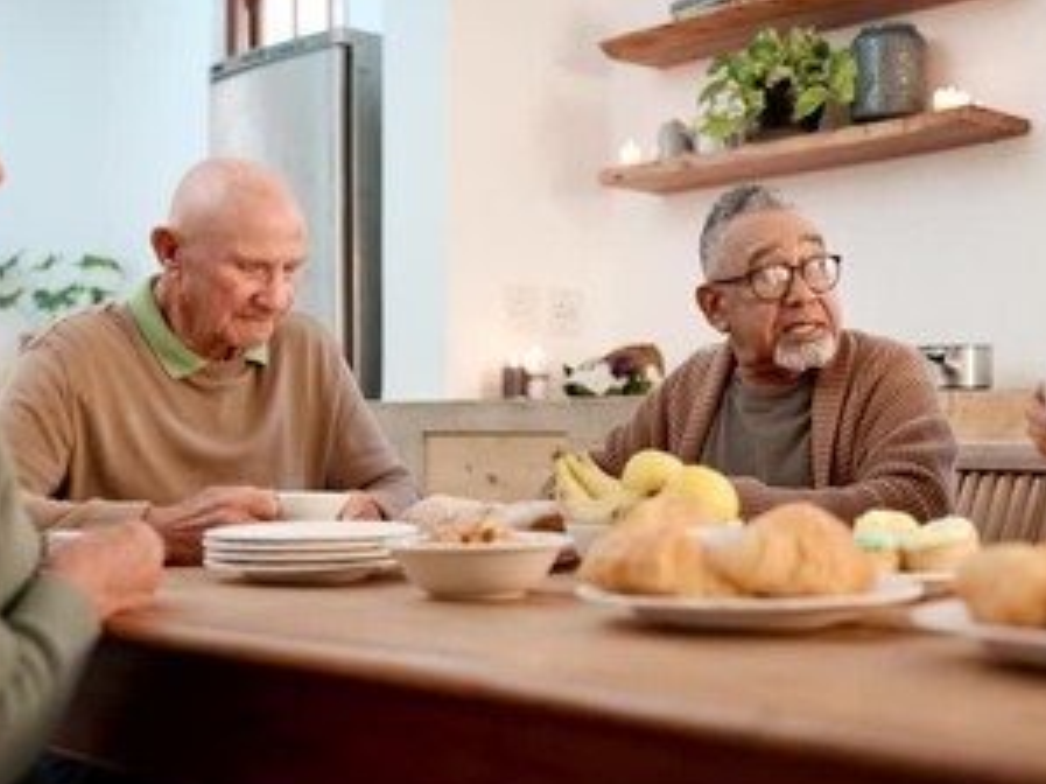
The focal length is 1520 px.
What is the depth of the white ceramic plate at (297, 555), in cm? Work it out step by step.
Opposite edges: (205, 554), (392, 554)
Real span ~ 18.3 cm
Span in pixels = 392 - 205 = 187 px
Depth = focal length * real span / span in pixels = 1520 * 18.3 / 187 = 148.7 cm
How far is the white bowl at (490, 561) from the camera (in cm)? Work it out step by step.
Opposite edges: (393, 557), (567, 546)
Real span ~ 14.9 cm
Span in pixels = sqrt((567 - 393)**2 + (557 - 546)**2) = 174 px
Depth = focal length * real span / span in pixels = 1520 * 14.9 / 174 = 130.2 cm
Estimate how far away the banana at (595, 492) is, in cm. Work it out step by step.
Opposite edges: (555, 496), (637, 496)
Real span ~ 8.4 cm
Span in pixels = 637 - 555 = 82 px
Depth = focal length * real span / span in pixels = 1520 * 8.4 / 82 = 155.7 cm
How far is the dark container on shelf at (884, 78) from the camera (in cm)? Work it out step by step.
Opposite edges: (887, 21), (887, 119)
Real span ~ 25.1 cm
Span in pixels = 119 - 21 = 98 px
Depth = focal length * real span / span in pixels = 1520 * 25.1 / 98 = 389.3 cm
